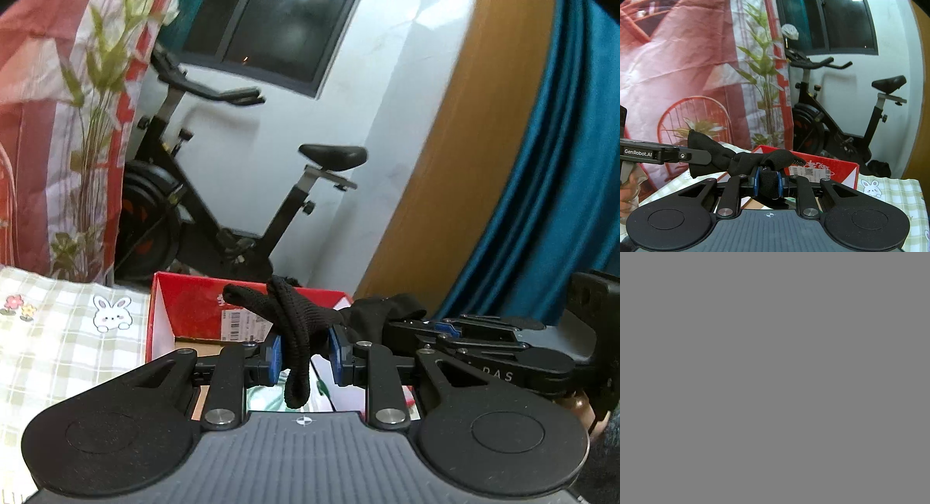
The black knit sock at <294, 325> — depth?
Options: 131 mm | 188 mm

131 mm

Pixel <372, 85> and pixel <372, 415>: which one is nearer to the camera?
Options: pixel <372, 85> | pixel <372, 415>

pixel <372, 415>

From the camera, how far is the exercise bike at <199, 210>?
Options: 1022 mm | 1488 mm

1022 mm

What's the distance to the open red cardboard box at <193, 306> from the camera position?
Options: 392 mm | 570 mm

392 mm

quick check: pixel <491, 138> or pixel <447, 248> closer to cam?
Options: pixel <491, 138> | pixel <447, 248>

pixel <491, 138>

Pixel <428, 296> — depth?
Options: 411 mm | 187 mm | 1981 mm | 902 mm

902 mm

